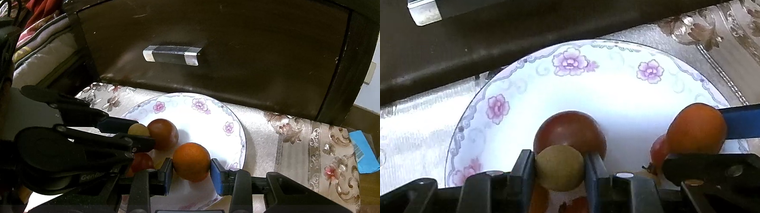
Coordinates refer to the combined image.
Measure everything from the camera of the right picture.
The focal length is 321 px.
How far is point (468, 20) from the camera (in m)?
0.220
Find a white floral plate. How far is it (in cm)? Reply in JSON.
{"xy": [645, 87], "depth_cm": 22.5}
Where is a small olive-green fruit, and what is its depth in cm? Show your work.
Position in the image: (560, 167)
Edges: (559, 144), (561, 191)
Size in pixels = √((561 - 559)² + (191 - 144)²) = 47 px
Physical size ≈ 2.2 cm
Depth = focal length · physical size / size in pixels = 321 · 2.2 / 47 = 15.0 cm
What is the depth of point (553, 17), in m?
0.243
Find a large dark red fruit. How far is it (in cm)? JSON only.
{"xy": [569, 132], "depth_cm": 17.1}
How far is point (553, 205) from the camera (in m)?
0.185
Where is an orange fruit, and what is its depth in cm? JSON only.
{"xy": [698, 130], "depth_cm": 14.5}
